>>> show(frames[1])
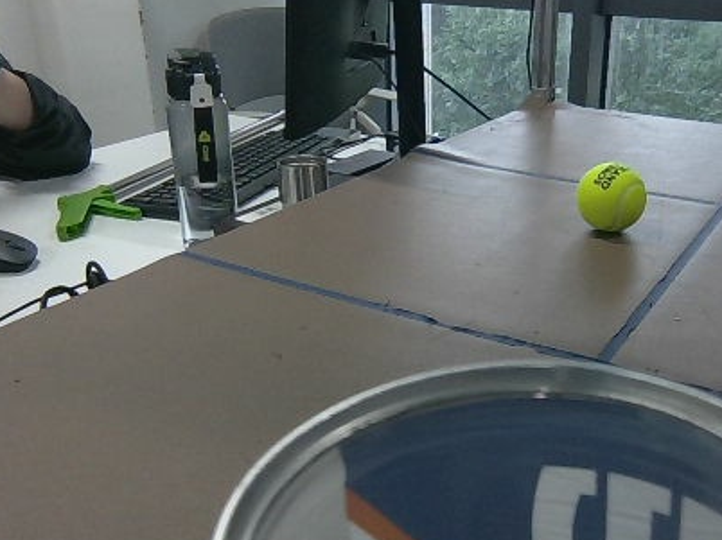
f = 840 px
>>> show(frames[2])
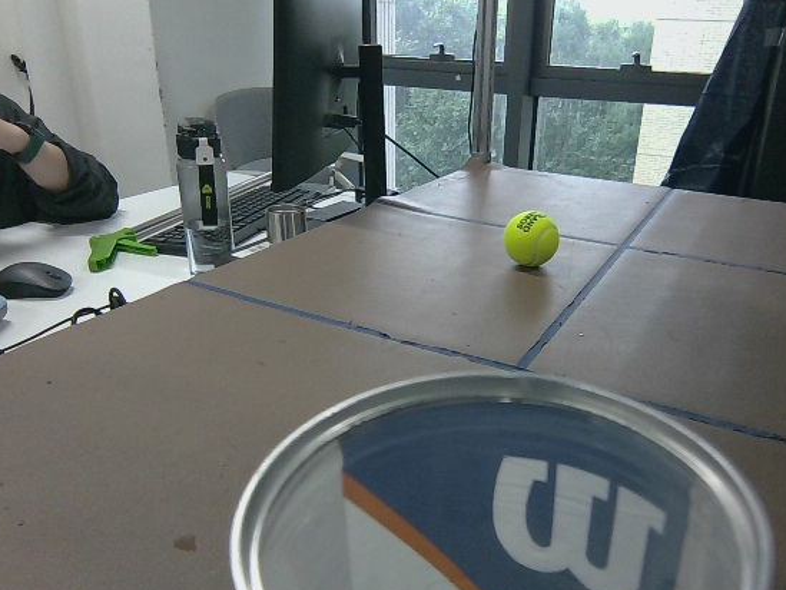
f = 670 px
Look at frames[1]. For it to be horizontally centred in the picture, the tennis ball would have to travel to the left.
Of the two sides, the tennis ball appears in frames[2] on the right.
